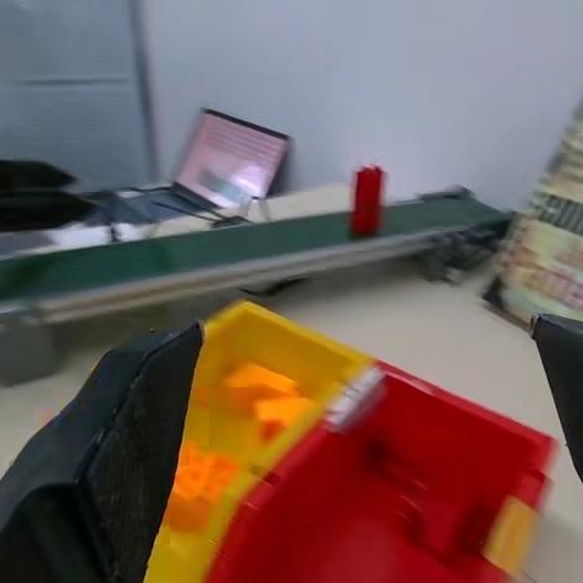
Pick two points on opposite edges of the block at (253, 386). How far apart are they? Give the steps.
True size ≈ 4.6 cm
Edges: (226, 396), (283, 375)
Apparent size = √((283 - 226)² + (396 - 375)²) = 61 px
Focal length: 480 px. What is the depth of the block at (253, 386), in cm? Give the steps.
Depth = focal length × true size / apparent size = 480 × 4.6 / 61 = 36.2 cm
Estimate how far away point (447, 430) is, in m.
0.30
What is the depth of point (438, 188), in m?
0.77
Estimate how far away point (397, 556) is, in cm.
28.3
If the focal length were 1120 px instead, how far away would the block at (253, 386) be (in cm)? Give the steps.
Depth = focal length × true size / apparent size = 1120 × 4.6 / 61 = 84.5 cm
